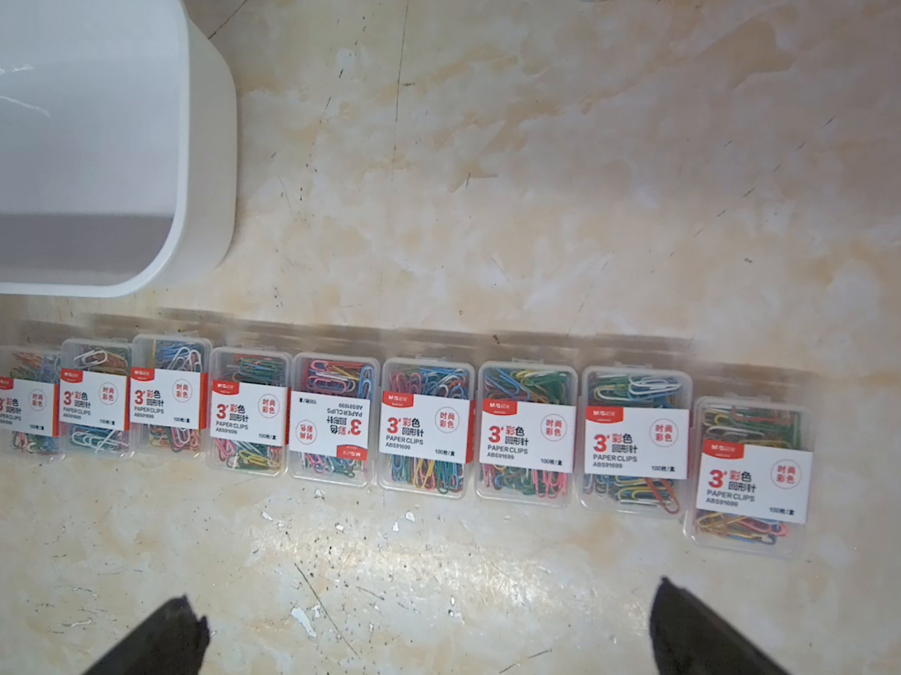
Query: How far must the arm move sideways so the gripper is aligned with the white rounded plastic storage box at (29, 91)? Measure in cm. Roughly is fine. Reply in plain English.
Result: I need to move sideways to line up with the white rounded plastic storage box at (29, 91), and the move is 28 cm to the left.
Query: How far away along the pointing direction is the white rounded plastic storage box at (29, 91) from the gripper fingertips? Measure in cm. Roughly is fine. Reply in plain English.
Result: Moving straight along its axis, the tool tip reaches the level of the white rounded plastic storage box at (29, 91) after 30 cm.
